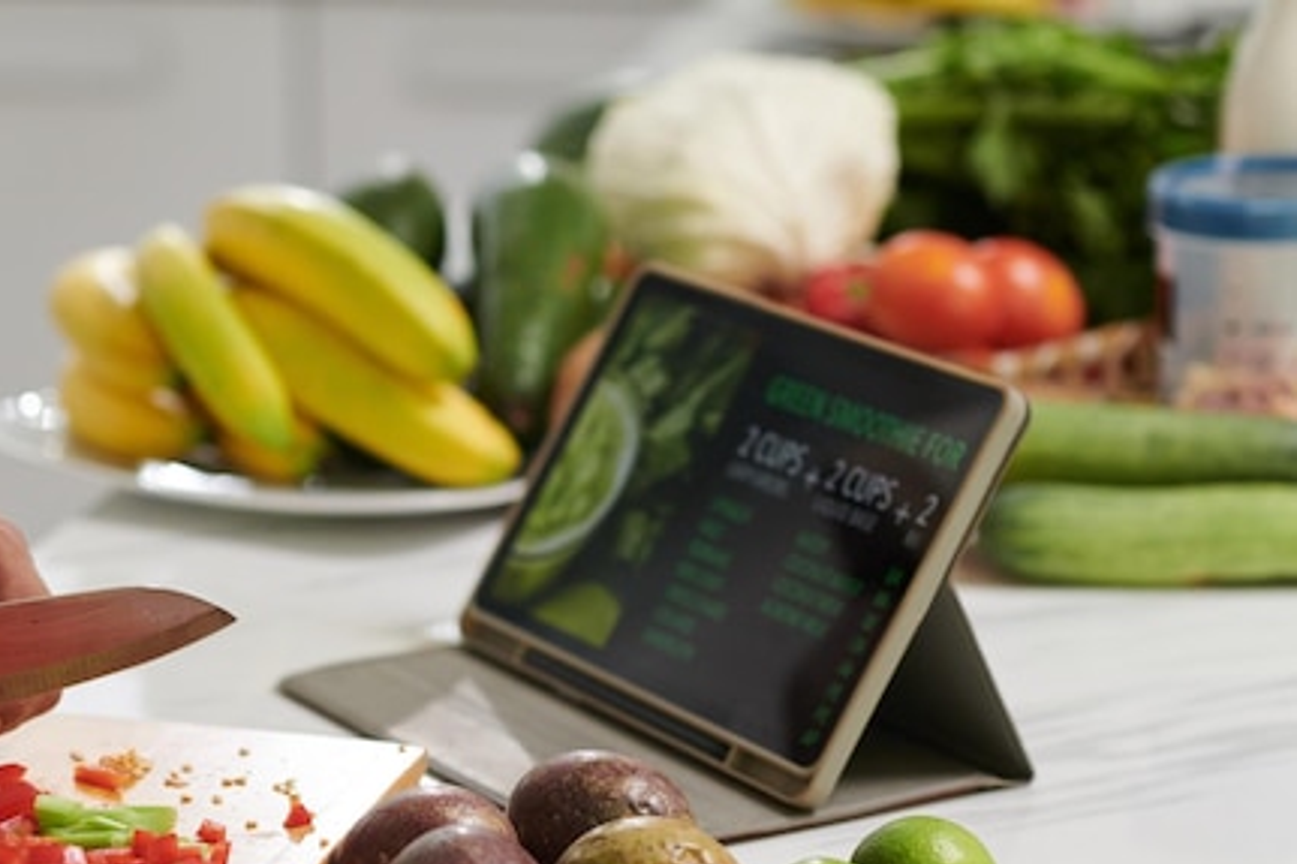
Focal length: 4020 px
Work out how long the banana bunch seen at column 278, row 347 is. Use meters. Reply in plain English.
0.24 m, roughly.

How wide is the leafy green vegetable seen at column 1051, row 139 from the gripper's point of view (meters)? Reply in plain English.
I'd say 0.20 m.

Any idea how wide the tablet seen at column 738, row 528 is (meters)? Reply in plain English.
The tablet seen at column 738, row 528: about 0.21 m.

